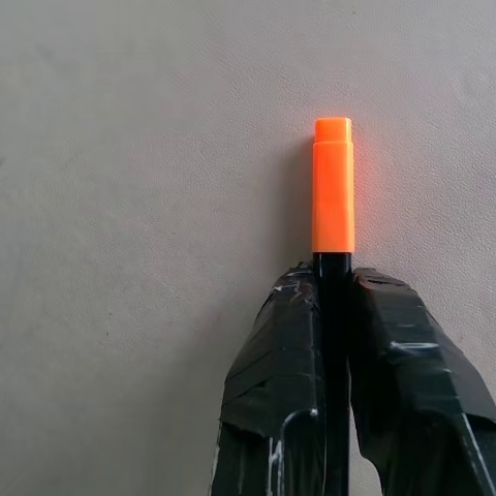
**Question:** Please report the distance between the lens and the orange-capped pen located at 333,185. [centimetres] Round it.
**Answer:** about 10 cm

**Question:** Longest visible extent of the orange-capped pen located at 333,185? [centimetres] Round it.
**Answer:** about 3 cm

